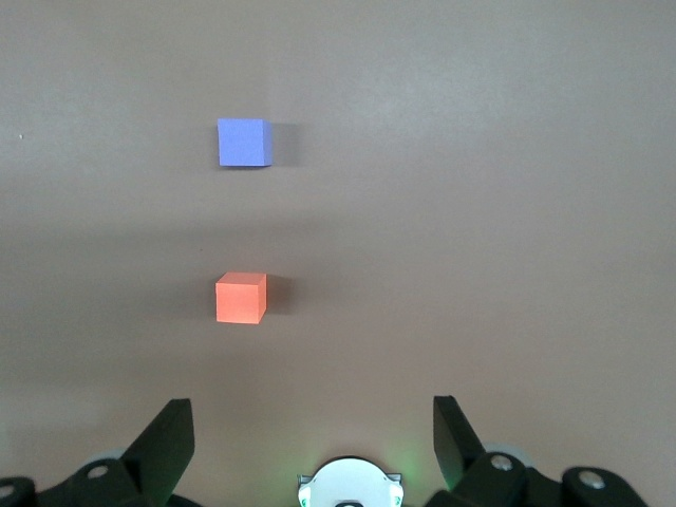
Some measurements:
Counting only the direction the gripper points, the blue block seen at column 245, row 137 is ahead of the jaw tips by 0.393 m.
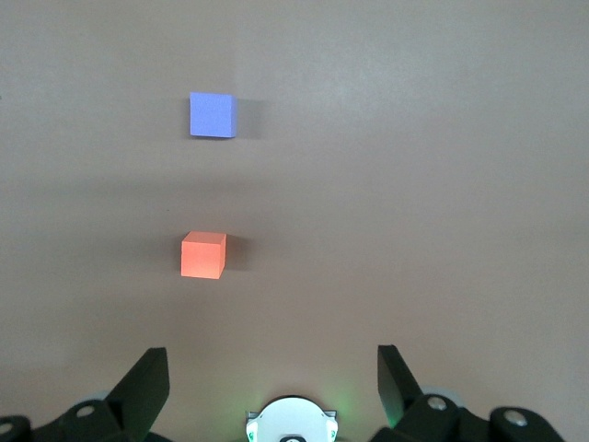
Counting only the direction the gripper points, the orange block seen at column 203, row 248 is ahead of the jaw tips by 0.406 m.
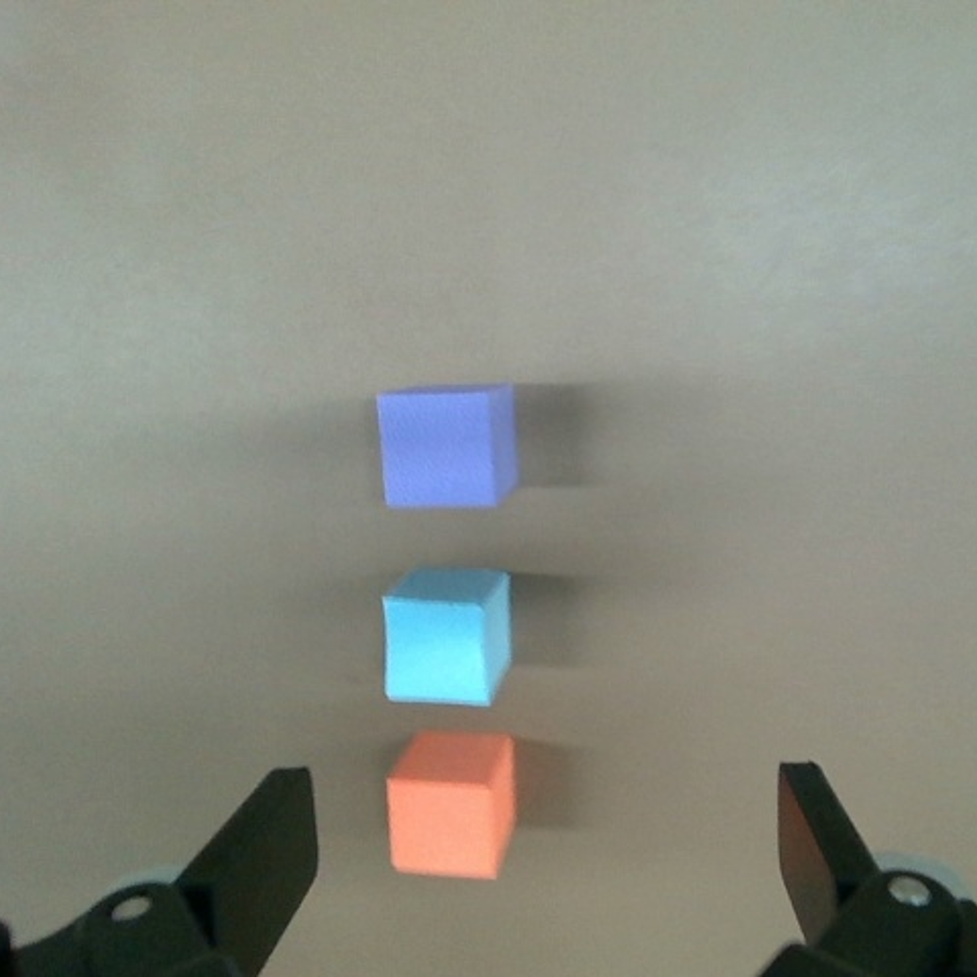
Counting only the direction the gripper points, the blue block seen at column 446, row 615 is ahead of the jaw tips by 0.264 m.
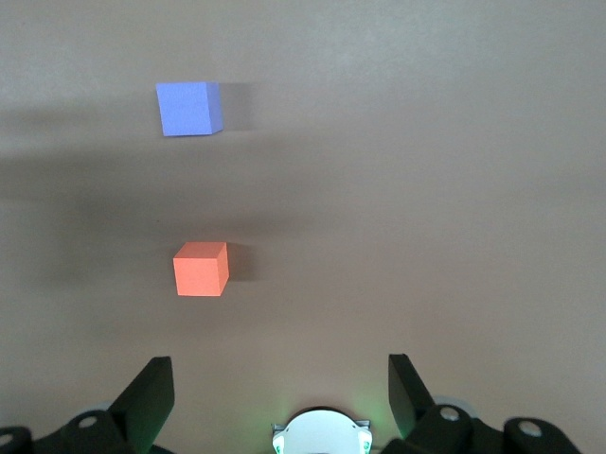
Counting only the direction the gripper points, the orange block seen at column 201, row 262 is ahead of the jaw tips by 0.345 m.
